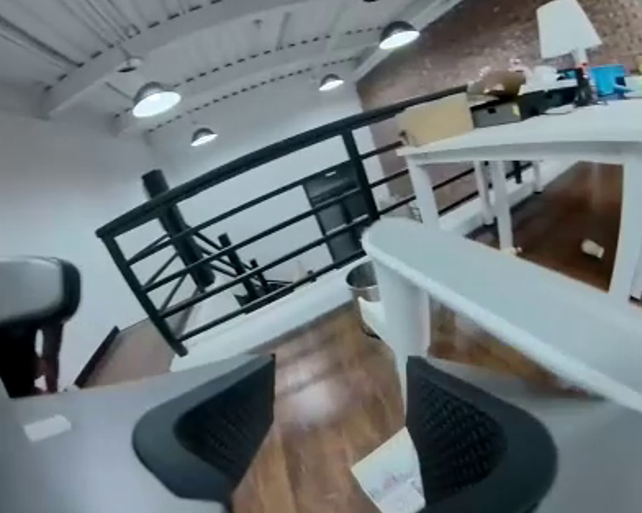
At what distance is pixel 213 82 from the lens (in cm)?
385.4

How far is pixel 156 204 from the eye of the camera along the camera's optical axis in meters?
1.16

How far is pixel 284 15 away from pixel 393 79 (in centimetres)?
294.6

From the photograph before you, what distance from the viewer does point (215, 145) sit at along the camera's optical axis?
5734mm

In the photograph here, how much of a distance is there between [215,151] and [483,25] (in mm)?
6191

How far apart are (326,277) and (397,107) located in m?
1.17

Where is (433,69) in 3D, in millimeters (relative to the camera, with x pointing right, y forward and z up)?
(2040, 3553, 3408)

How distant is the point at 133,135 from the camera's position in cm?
443.1

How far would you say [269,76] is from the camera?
5157mm

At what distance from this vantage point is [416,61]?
3.77 metres

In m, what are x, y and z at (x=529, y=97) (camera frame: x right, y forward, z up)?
(0.693, 0.566, 0.518)

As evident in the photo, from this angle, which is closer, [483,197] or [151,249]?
[151,249]

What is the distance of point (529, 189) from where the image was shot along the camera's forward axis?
65.78 inches

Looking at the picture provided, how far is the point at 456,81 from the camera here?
326.9 centimetres

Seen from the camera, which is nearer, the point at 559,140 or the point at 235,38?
the point at 559,140

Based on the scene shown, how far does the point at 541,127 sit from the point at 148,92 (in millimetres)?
2968

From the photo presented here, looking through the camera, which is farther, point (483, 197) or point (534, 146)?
point (483, 197)
